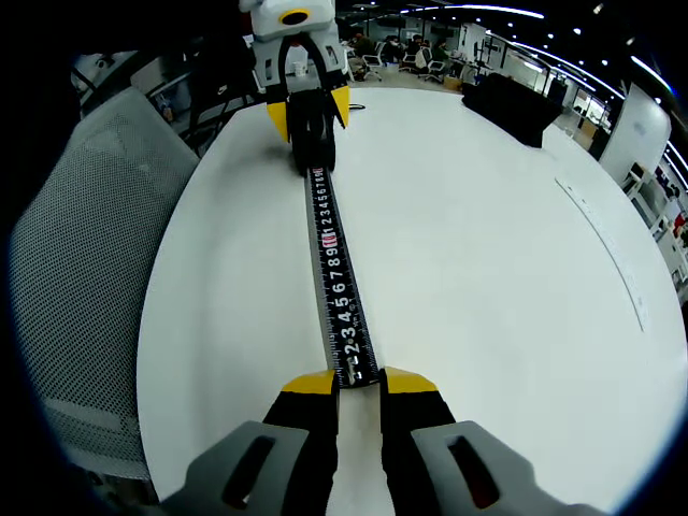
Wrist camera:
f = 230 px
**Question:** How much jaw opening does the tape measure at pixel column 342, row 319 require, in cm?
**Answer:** Roughly 2.5cm

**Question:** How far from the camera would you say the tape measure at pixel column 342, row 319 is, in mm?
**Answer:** Roughly 134mm

